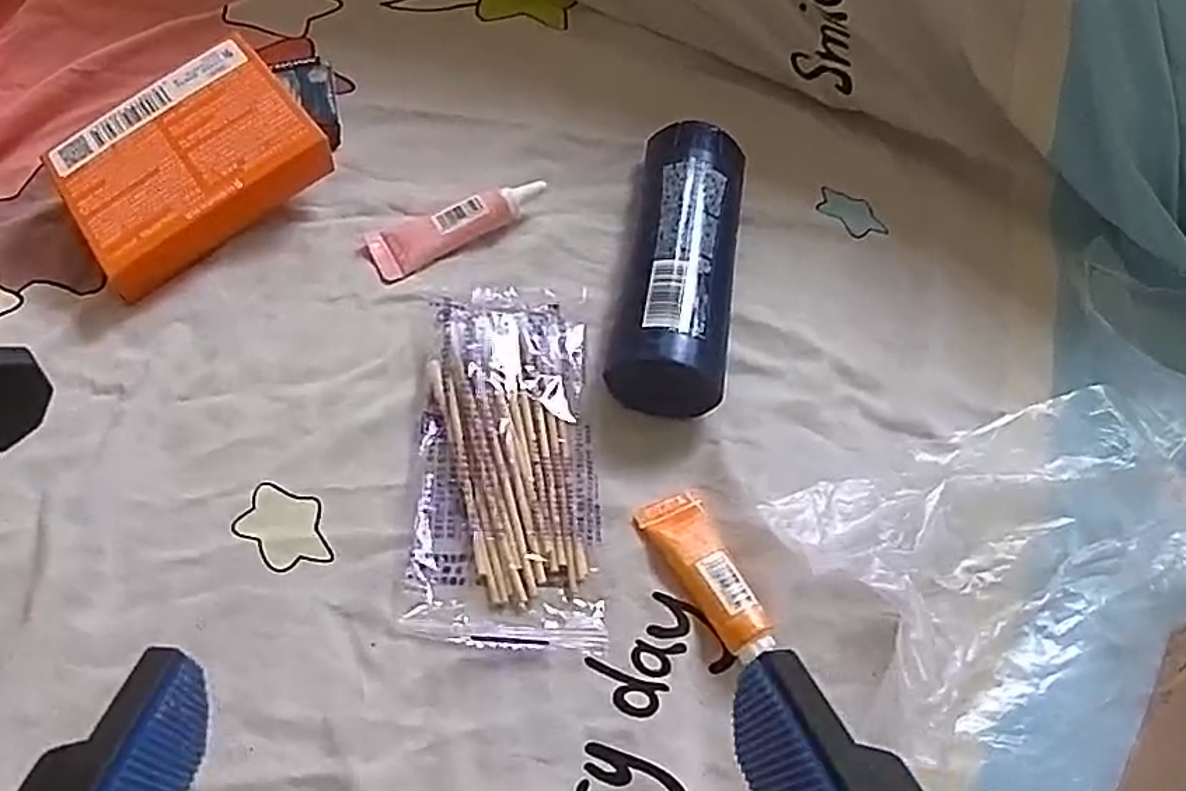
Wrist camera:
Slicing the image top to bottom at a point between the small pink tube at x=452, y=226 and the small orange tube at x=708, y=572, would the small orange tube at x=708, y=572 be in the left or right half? right
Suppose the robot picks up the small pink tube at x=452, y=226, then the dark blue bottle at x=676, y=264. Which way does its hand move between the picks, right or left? right
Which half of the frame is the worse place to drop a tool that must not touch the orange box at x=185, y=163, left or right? left
